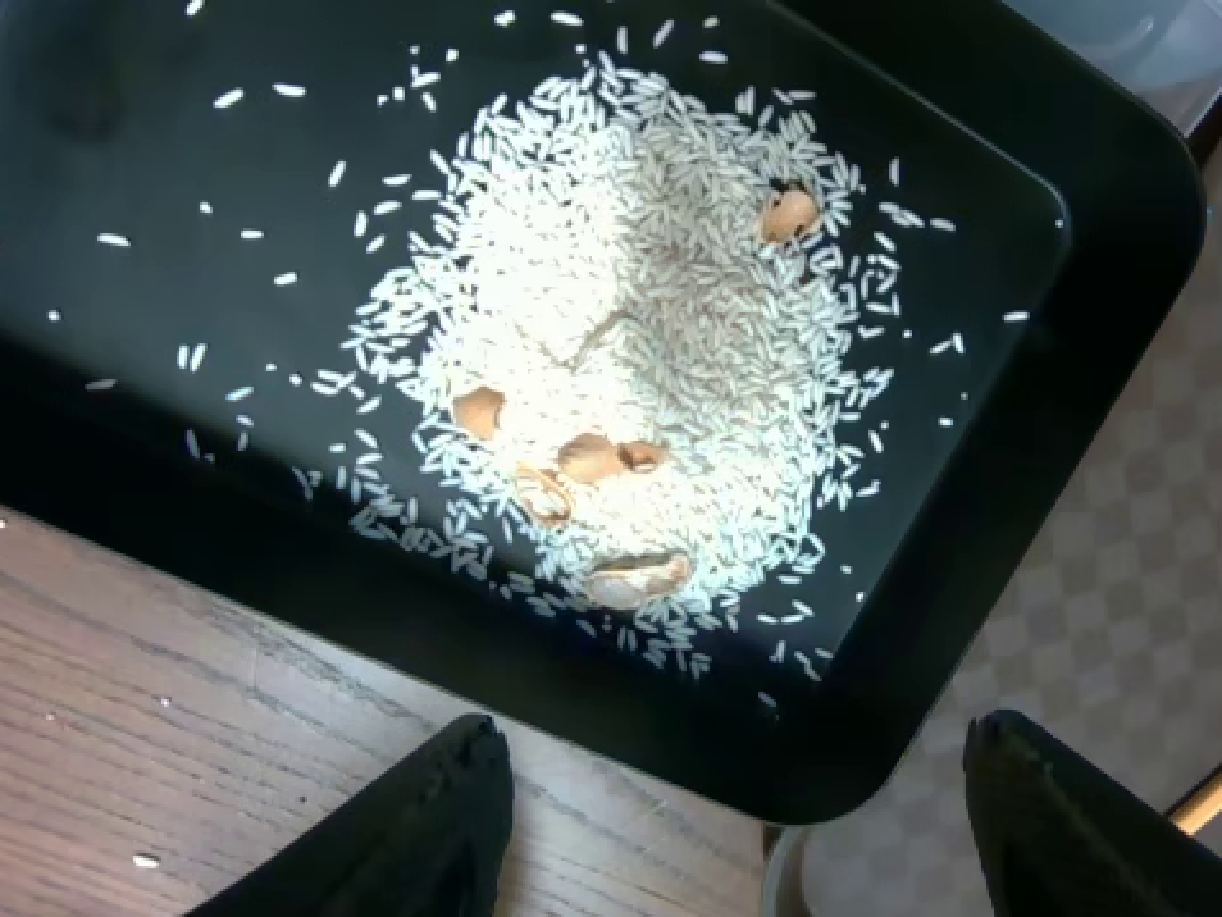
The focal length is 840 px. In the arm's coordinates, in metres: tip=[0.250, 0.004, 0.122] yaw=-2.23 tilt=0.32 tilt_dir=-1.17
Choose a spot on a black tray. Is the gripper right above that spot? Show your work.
Black tray: pixel (90, 144)
Where the gripper would land: (651, 507)
Gap right in the picture ~ -0.127 m
Gap up in the picture ~ 0.087 m
Picture right, in the arm's axes = (cos(yaw), sin(yaw)) = (cos(-2.23), sin(-2.23)) = (-0.612, -0.790)
Picture up, in the arm's axes = (-sin(yaw), cos(yaw)) = (0.790, -0.612)
Move = gap right * picture right + gap up * picture up = -0.127 * (-0.612, -0.790) + 0.087 * (0.790, -0.612) = (0.146, 0.047) m
Target = tip + move = (0.250, 0.004) + (0.146, 0.047) = (0.396, 0.051) m
Length of the move = sqrt(0.146**2 + 0.047**2) = 0.153 m
Lined up (within 0.02 m)? 0.153 >= 0.02, so no
